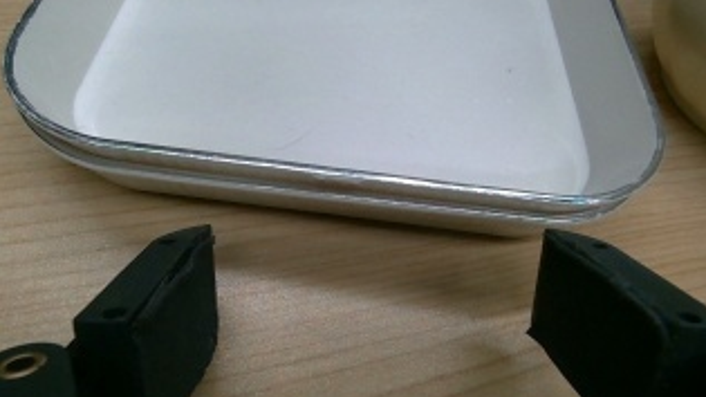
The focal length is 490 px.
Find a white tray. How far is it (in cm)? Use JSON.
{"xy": [404, 90], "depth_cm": 14.1}
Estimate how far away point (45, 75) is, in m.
0.116
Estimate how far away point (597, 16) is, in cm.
14.4
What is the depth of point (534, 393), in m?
0.106
